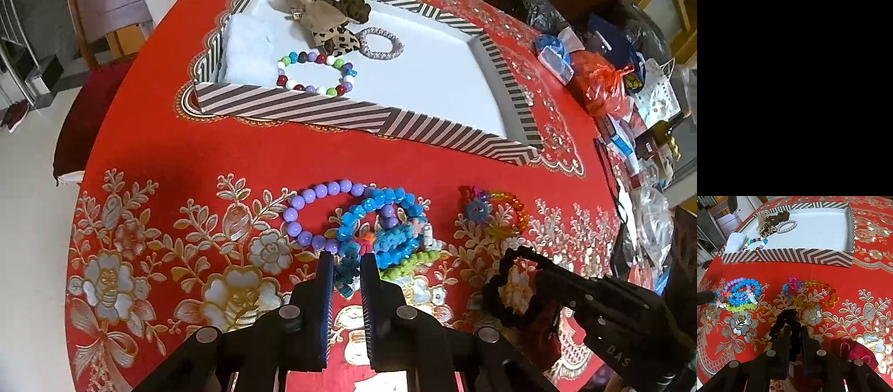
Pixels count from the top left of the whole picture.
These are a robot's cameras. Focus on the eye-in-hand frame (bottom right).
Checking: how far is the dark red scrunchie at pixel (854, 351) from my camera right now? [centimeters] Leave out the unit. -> 11.2
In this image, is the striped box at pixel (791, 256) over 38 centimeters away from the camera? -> no
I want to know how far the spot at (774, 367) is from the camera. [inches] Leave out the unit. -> 2.7
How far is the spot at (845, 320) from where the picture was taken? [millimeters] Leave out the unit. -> 151
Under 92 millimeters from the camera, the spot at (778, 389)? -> no
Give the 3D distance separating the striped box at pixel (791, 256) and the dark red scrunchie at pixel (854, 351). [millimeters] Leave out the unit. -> 177
